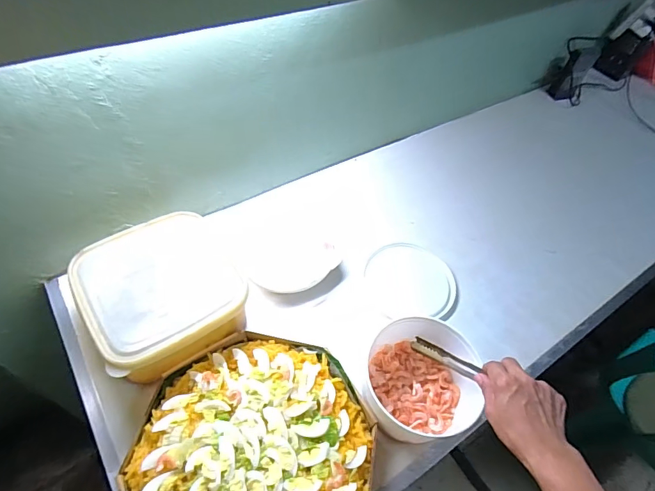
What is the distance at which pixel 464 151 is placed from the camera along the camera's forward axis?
1.069 meters

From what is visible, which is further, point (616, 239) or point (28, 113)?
point (616, 239)

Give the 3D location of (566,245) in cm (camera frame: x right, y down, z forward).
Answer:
(52.6, 0.1, 89.6)

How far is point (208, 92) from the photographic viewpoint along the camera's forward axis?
0.623 meters

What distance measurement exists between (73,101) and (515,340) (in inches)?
29.25

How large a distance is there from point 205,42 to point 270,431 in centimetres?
52.9

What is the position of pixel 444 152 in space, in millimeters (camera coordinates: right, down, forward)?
(299, -238, 1041)

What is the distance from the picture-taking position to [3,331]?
27.19 inches

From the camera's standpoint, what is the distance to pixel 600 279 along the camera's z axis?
814 millimetres

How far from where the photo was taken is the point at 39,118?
0.495 meters

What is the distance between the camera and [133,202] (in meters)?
0.660

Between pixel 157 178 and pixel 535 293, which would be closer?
pixel 157 178

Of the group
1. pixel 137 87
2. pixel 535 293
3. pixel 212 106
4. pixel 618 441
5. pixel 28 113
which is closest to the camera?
pixel 28 113

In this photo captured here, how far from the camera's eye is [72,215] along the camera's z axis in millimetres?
618

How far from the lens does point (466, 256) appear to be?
2.657 ft

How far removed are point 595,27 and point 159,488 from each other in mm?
1441

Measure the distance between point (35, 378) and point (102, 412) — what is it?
0.322 m

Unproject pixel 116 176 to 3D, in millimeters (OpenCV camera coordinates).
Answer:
(-317, -104, 612)

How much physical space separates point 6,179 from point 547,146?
3.953ft

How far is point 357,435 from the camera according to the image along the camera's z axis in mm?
542

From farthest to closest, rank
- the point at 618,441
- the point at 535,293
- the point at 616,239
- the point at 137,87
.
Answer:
1. the point at 618,441
2. the point at 616,239
3. the point at 535,293
4. the point at 137,87

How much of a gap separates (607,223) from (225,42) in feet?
3.047

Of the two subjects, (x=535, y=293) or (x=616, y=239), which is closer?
(x=535, y=293)
